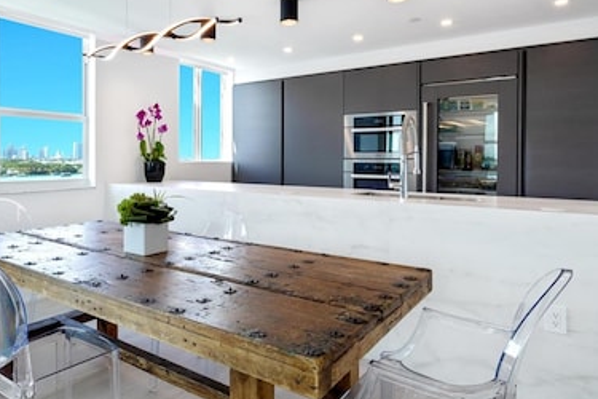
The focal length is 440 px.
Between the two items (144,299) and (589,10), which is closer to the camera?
(144,299)

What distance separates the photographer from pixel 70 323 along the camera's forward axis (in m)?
2.06

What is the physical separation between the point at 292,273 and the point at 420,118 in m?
3.13

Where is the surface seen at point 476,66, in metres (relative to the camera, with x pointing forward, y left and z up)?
(4.25, -1.59, 1.24)

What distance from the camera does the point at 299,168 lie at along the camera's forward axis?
5317 millimetres

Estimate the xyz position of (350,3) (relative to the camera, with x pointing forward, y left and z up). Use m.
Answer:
(3.31, -0.37, 1.48)

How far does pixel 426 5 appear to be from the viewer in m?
3.40

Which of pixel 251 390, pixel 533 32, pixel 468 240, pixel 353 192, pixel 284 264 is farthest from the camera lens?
pixel 533 32

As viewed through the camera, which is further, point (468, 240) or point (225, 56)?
point (225, 56)

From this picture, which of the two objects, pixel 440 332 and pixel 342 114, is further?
pixel 342 114

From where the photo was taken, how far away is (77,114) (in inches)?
150

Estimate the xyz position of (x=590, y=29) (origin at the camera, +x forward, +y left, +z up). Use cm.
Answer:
(384, -232, 139)

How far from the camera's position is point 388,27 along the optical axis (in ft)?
13.0

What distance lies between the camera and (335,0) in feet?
10.6

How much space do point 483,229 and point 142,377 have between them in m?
2.00

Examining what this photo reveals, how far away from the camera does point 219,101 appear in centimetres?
579

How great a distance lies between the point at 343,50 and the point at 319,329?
4004 millimetres

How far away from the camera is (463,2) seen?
337 centimetres

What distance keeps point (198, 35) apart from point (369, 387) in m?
1.67

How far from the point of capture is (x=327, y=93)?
5048 millimetres

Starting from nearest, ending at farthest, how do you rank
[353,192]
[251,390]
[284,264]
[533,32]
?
[251,390], [284,264], [353,192], [533,32]

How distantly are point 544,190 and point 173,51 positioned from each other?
378 cm

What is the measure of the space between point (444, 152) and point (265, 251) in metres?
2.80
